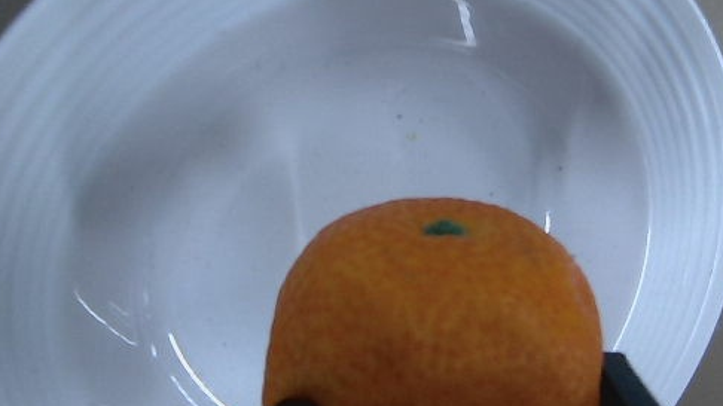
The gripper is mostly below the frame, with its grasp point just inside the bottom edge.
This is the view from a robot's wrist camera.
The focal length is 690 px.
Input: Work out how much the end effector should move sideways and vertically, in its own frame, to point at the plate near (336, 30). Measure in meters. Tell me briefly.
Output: Shift 0.024m left and 0.083m up.
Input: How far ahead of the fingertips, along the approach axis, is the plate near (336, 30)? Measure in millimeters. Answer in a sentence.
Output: Ignoring sideways offset, the plate near (336, 30) is ahead of the fingertips along the gripper's pointing direction by 12mm.
